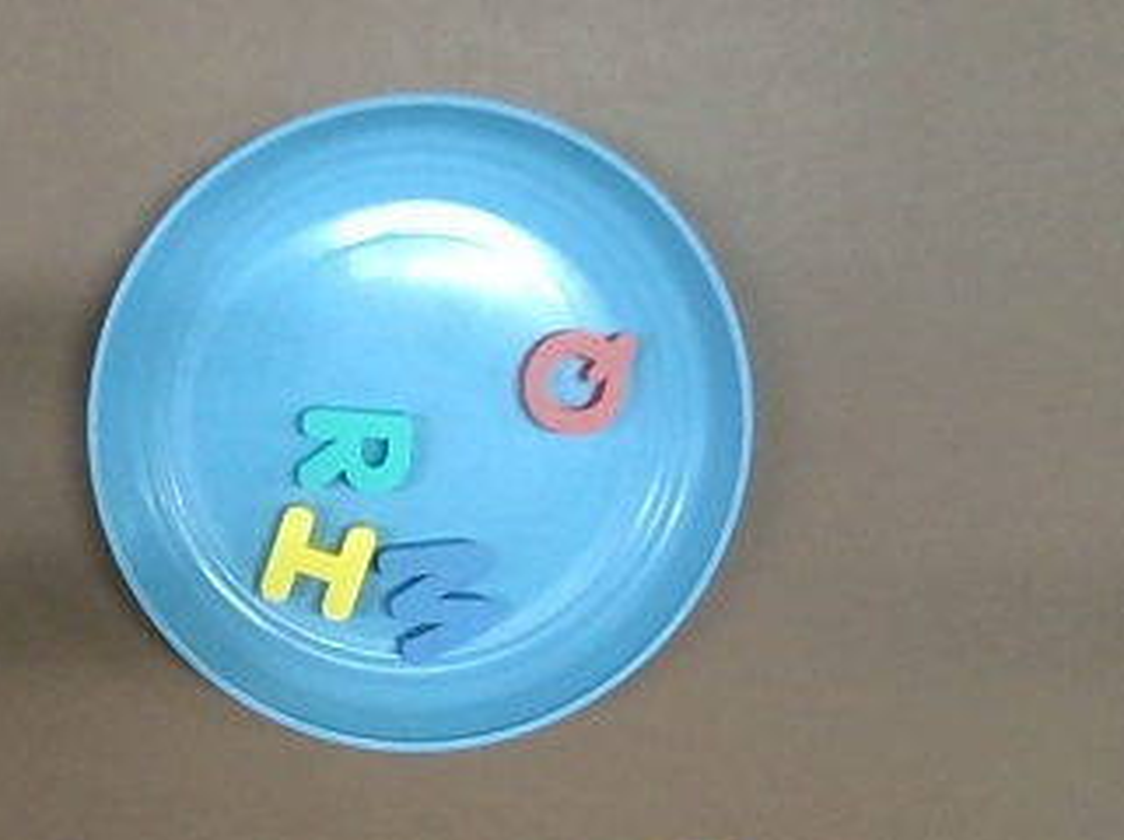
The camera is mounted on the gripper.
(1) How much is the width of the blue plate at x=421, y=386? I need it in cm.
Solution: 19.8cm
